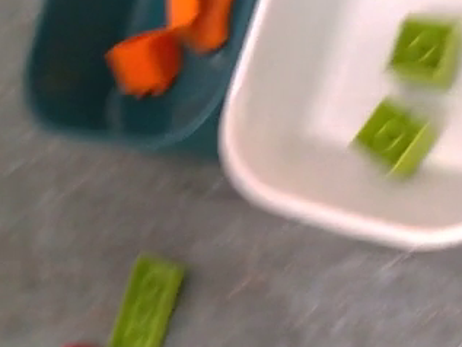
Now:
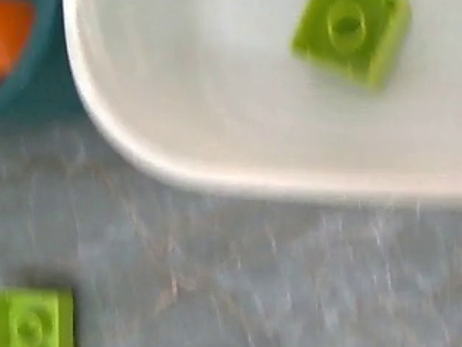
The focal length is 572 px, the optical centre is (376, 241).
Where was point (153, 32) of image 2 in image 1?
[277, 118]
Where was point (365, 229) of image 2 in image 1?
[378, 268]
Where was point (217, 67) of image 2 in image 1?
[312, 147]
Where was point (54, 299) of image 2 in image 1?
[172, 270]
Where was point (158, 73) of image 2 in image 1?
[272, 141]
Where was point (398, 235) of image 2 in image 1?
[396, 279]
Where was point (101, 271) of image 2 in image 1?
[205, 260]
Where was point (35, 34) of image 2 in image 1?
[210, 105]
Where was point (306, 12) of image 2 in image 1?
[368, 123]
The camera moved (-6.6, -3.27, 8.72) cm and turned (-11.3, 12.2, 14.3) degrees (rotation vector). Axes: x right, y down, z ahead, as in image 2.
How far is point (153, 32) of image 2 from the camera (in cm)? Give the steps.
Same point in image 1: (277, 118)
Lens distortion: small
Without the rotation = (277, 118) rotated by (11.3, -12.2, -14.3) degrees = (87, 30)
Shift in x = 87 - 153 = -66 px
Pixels from centre = 87 - 376 = -289 px
Depth = (focal length × move right - pixels from centre × move ahead) / shift = (572 × (-6.6) - (-289) × 8.72) / (-66) = (-3775.2 - (-2520.08)) / (-66) = -1255.12 / (-66) = 19.0 cm
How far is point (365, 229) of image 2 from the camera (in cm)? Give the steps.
Same point in image 1: (378, 268)
Lens distortion: small
Without the rotation = (378, 268) rotated by (11.3, -12.2, -14.3) degrees = (247, 169)
Shift in x = 247 - 365 = -118 px
Pixels from centre = 247 - 376 = -129 px
Depth = (focal length × move right - pixels from centre × move ahead) / shift = (572 × (-6.6) - (-129) × 8.72) / (-118) = (-3775.2 - (-1124.88)) / (-118) = -2650.32 / (-118) = 22.5 cm
